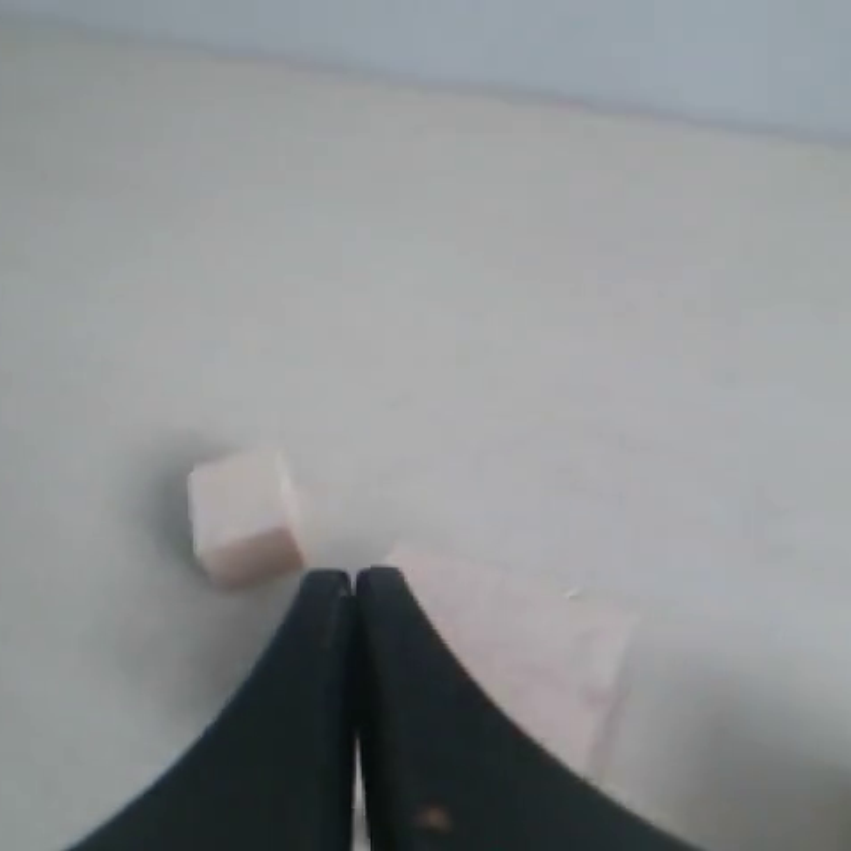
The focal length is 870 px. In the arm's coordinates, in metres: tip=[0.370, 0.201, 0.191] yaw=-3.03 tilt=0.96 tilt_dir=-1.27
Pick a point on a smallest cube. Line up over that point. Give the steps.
Smallest cube: pixel (245, 515)
Spot straight below the gripper: (488, 837)
Error right in the picture: about -0.087 m
Error up in the picture: about 0.116 m
Picture right, in the arm's axes = (cos(yaw), sin(yaw)) = (cos(-3.03), sin(-3.03)) = (-0.994, -0.111)
Picture up, in the arm's axes = (-sin(yaw), cos(yaw)) = (0.111, -0.994)
Move = error right * picture right + error up * picture up = -0.087 * (-0.994, -0.111) + 0.116 * (0.111, -0.994) = (0.099, -0.106) m
Goal = tip + move = (0.370, 0.201) + (0.099, -0.106) = (0.469, 0.095) m
Distance to move = sqrt(0.099^2 + (-0.106)^2) = 0.145 m
Lined up already (within 0.02 m)? 0.145 >= 0.02, so no
